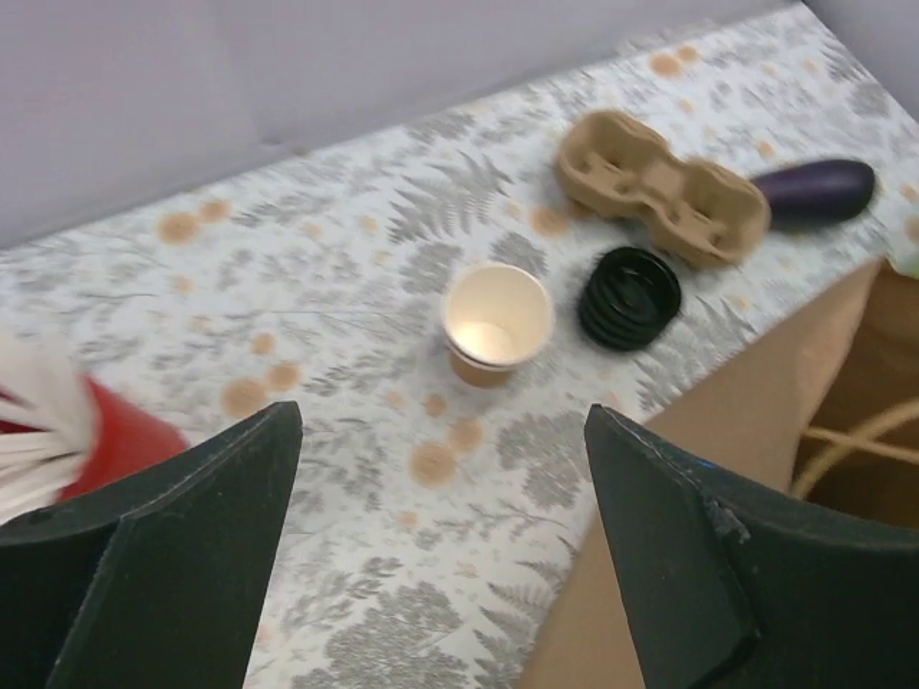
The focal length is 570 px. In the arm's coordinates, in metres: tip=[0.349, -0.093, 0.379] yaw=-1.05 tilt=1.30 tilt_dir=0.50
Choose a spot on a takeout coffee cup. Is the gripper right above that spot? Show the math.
Takeout coffee cup: pixel (497, 319)
Where the gripper would land: (417, 546)
Gap right in the picture ≈ 0.063 m
Gap up in the picture ≈ 0.185 m
Picture right, in the arm's axes = (cos(yaw), sin(yaw)) = (cos(-1.05), sin(-1.05)) = (0.498, -0.867)
Picture up, in the arm's axes = (-sin(yaw), cos(yaw)) = (0.867, 0.498)
Move = gap right × picture right + gap up × picture up = 0.063 × (0.498, -0.867) + 0.185 × (0.867, 0.498) = (0.192, 0.038) m
Goal = tip + move = (0.349, -0.093) + (0.192, 0.038) = (0.541, -0.055) m
Length of the move = √(0.192² + 0.038²) = 0.196 m
Lined up (within 0.02 m)? 0.196 ≥ 0.02, so no
